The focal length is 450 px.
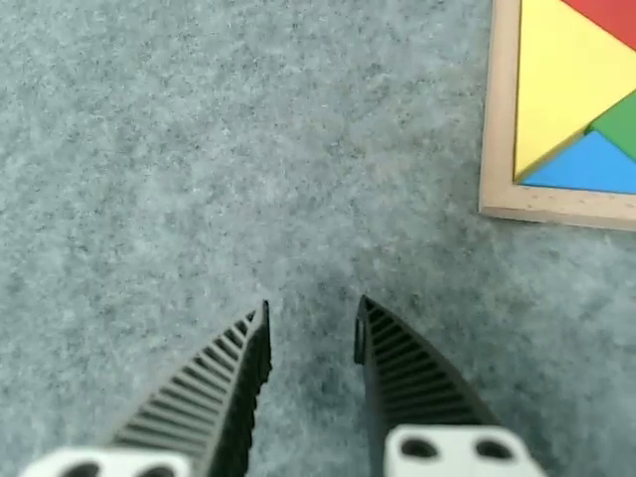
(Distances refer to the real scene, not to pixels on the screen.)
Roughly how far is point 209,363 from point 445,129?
12.7 centimetres

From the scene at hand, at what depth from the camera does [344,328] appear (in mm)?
156

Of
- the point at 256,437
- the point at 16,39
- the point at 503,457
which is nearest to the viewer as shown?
the point at 503,457

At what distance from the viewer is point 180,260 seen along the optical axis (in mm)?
174

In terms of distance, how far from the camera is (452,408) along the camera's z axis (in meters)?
0.085

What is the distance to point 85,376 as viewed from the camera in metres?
0.165

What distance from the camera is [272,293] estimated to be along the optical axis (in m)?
0.164

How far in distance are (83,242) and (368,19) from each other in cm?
15.3

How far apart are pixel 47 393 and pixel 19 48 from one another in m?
0.172

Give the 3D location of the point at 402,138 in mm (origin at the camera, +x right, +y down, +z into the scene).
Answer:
(34, -41, 176)

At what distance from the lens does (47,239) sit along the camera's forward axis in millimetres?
186

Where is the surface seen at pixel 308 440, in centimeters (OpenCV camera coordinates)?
(-0.3, 6.5, 14.7)

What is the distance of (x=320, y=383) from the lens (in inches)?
5.97

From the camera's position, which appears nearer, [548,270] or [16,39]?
[548,270]

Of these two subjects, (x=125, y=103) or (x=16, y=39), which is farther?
(x=16, y=39)

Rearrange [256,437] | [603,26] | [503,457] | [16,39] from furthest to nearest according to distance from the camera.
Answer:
1. [16,39]
2. [603,26]
3. [256,437]
4. [503,457]

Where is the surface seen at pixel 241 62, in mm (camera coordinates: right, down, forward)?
(-33, -80, 200)

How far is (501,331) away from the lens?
14.8 centimetres

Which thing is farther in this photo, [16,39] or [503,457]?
[16,39]

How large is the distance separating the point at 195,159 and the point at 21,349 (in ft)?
0.325

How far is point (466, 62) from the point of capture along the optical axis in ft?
0.599

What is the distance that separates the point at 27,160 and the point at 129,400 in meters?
0.119

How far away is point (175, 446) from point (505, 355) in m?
0.109
